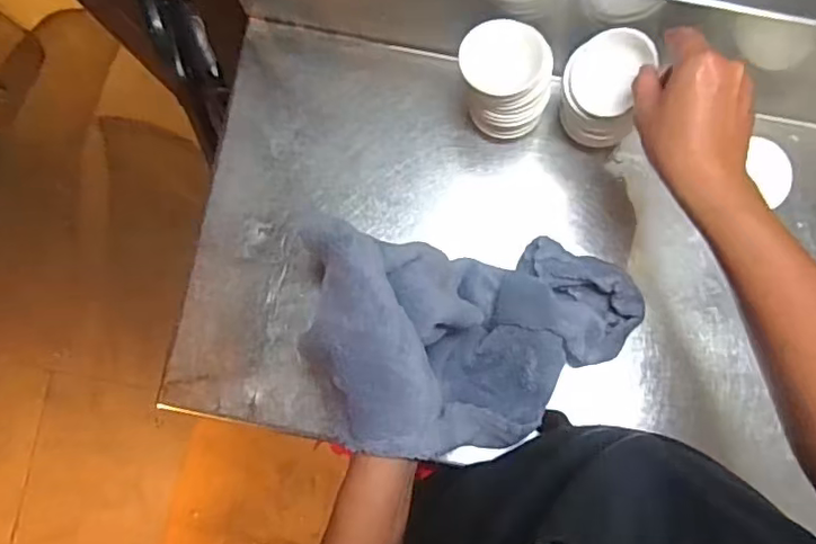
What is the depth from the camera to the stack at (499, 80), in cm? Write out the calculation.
Edges: (505, 19), (505, 142)
Actual size across the view ~ 11.5 cm
Apparent size = 142 - 19 = 123 px
Focal length ~ 650 px
Distance from the camera = focal length * actual size / apparent size = 650 * 11.5 / 123 = 60.8 cm
